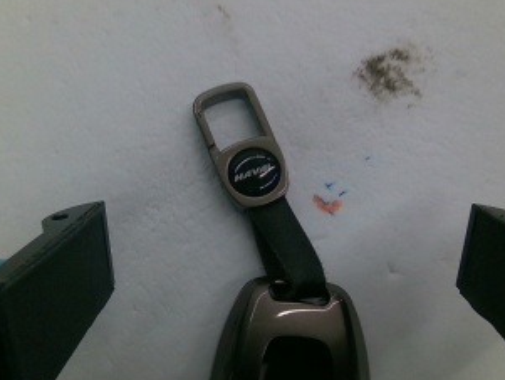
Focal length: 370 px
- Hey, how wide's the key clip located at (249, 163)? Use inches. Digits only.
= 0.8
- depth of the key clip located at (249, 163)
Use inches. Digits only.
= 4.4
